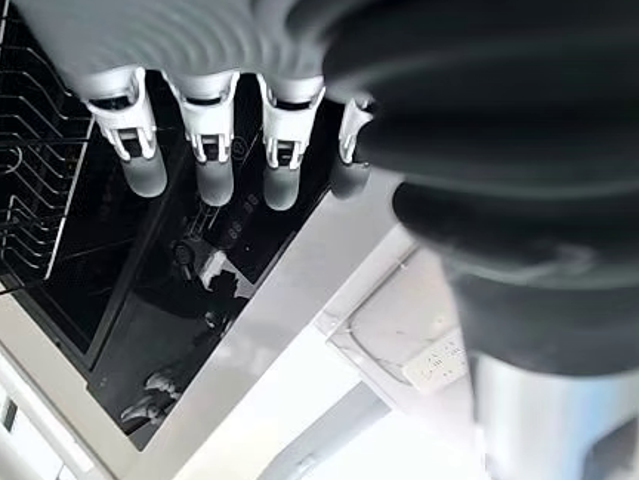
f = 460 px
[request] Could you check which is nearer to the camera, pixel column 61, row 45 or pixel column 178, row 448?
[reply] Pixel column 61, row 45
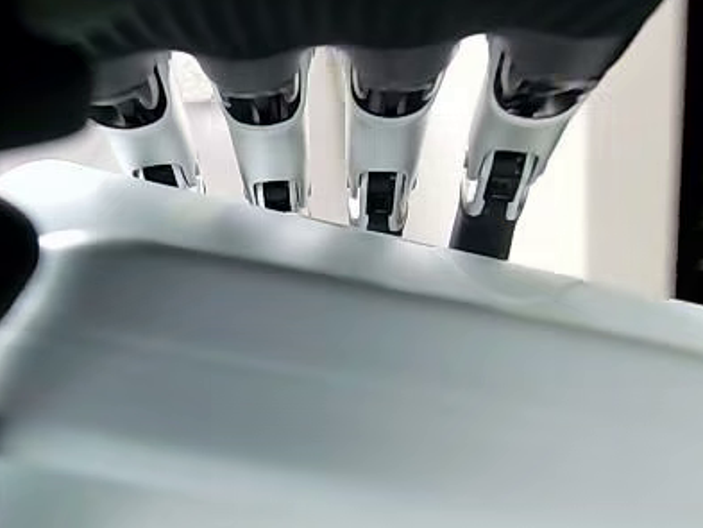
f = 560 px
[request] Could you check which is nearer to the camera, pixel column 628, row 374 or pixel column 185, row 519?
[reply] Pixel column 185, row 519
